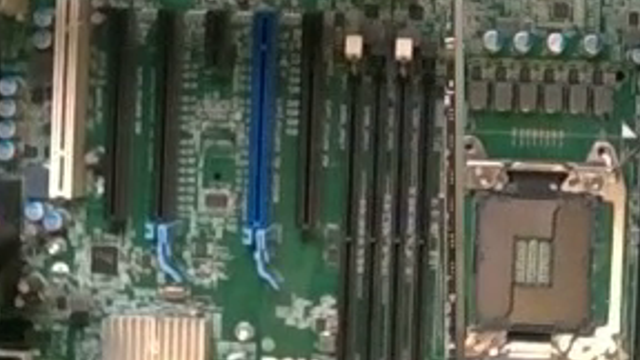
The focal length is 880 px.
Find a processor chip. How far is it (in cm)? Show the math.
Location: (532, 238)
Edges: (528, 333), (538, 195)
Size in pixels = sqrt((538 - 528)**2 + (333 - 195)**2) = 138 px
True size ~ 5.8 cm
Distance = focal length * true size / size in pixels = 880 * 5.8 / 138 = 37.0 cm
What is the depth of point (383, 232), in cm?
37.2
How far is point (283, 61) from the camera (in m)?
0.374
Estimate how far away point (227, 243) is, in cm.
37.5
